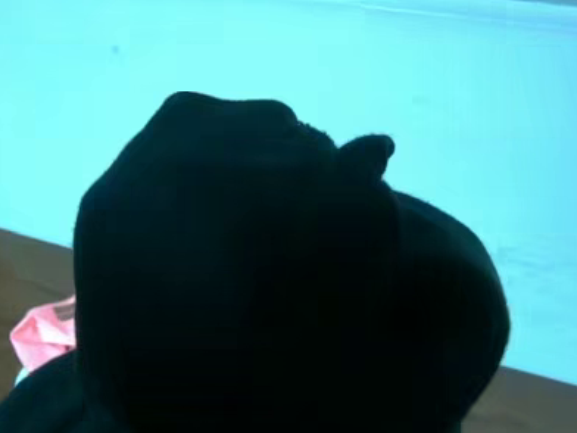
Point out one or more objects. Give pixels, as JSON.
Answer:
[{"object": "bunched cloth", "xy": [267, 304]}]

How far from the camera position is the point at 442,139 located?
425 millimetres

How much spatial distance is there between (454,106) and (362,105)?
0.072 metres

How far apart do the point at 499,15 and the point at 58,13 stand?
386 millimetres

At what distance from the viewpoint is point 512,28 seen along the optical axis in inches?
14.53

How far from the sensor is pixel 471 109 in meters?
0.406

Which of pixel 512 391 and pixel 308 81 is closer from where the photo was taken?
pixel 308 81

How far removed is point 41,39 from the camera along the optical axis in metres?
0.459

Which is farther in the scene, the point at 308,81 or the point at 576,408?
the point at 576,408

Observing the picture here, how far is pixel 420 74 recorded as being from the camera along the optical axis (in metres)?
0.399

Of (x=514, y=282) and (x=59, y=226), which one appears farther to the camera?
(x=59, y=226)

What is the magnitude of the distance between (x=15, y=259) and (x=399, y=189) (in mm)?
485

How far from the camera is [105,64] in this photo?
458 mm

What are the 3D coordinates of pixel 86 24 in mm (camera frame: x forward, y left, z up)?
(439, 195, 186)

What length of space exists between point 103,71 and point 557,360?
55.1 centimetres

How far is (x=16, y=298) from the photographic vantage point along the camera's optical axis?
0.541 metres

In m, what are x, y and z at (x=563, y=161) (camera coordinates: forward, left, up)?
(0.412, -0.218, 0.044)

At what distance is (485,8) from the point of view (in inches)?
14.46
